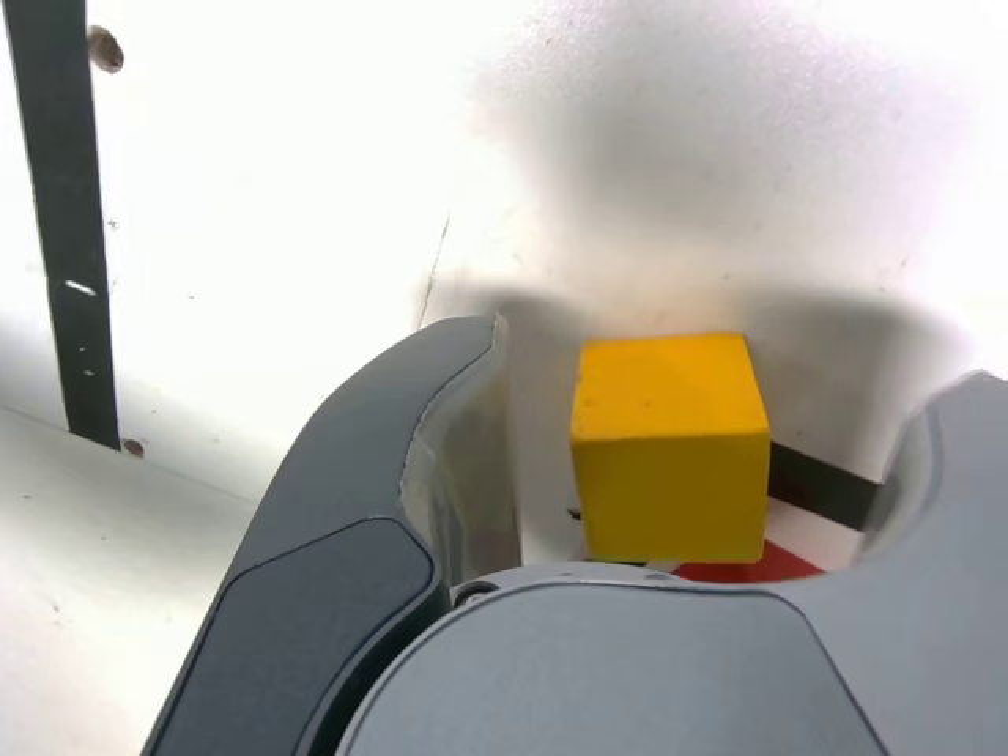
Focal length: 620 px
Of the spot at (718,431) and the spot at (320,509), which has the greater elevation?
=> The spot at (320,509) is higher.
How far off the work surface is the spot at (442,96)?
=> It's 0.000 metres up.
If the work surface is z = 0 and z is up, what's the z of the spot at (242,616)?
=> It's 0.107 metres up.
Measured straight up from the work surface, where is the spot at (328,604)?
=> It's 0.104 metres up.
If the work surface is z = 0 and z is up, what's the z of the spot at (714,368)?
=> Its height is 0.016 metres.
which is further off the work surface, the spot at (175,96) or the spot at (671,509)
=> It's the spot at (671,509).
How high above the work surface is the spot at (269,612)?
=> It's 0.106 metres up.
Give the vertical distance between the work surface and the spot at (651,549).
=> Its height is 0.042 metres.
